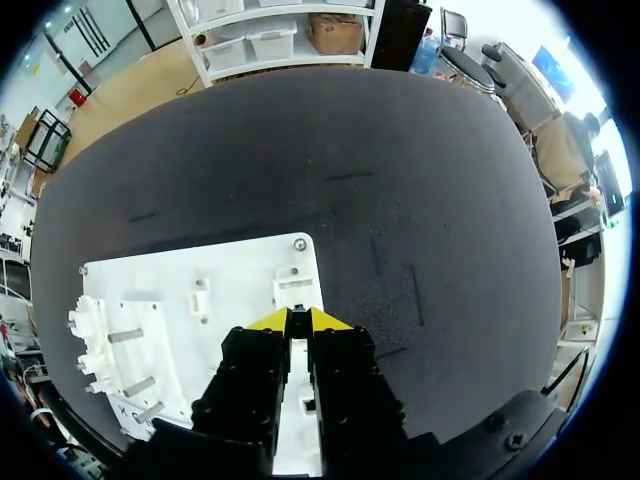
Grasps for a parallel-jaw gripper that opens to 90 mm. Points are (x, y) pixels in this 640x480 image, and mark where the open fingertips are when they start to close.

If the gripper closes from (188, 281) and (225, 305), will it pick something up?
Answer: Yes

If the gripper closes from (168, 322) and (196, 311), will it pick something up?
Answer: No

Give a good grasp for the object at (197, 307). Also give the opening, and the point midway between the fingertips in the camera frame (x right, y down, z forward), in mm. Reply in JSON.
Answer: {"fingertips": [[185, 302], [221, 303]], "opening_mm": 34, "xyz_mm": [-83, 55, 146]}

